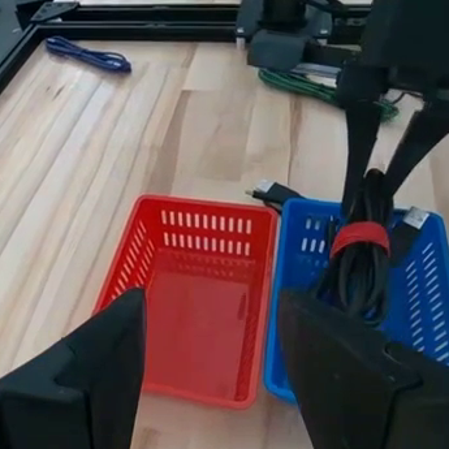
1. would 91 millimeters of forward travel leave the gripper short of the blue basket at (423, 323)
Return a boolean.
True
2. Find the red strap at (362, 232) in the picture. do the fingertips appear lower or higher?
Lower.
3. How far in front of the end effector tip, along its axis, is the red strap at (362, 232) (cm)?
11.8 centimeters.
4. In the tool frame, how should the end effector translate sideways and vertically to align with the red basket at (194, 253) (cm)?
Right by 0.5 centimeters; down by 8.7 centimeters.
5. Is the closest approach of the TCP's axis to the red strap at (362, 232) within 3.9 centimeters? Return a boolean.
False
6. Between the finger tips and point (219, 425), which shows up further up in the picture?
The finger tips.
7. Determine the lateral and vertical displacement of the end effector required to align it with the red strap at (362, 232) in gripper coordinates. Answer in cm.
Right by 9.0 centimeters; down by 2.0 centimeters.
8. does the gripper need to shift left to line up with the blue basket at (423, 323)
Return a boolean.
False
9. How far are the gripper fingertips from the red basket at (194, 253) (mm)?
264 millimeters.
